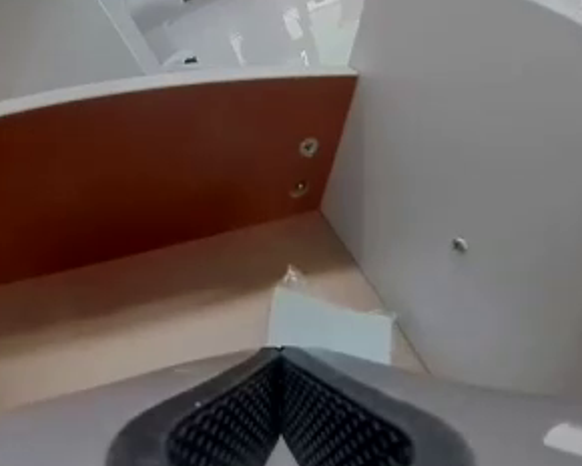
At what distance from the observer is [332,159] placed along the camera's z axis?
18.1cm

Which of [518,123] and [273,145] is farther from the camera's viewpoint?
[273,145]

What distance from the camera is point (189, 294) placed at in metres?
0.162

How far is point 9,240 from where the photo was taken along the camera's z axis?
0.122 meters

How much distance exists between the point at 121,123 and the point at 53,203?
0.180 ft

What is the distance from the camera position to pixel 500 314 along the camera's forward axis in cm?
10.6

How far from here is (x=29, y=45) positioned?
382 mm

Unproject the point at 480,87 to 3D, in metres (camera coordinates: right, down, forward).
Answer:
(0.066, -0.049, 0.089)

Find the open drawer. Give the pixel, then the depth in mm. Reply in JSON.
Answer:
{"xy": [89, 318], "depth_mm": 142}

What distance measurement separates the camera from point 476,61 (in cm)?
8.6

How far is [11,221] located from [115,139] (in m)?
0.071

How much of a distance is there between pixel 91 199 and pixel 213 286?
0.079 m

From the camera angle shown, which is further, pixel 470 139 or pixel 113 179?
pixel 113 179

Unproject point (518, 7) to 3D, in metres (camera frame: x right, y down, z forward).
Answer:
(0.071, -0.067, 0.066)

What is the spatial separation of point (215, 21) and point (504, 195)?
2.081m

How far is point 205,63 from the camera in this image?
4.340ft

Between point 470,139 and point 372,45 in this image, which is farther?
point 372,45

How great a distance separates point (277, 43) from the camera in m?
1.245
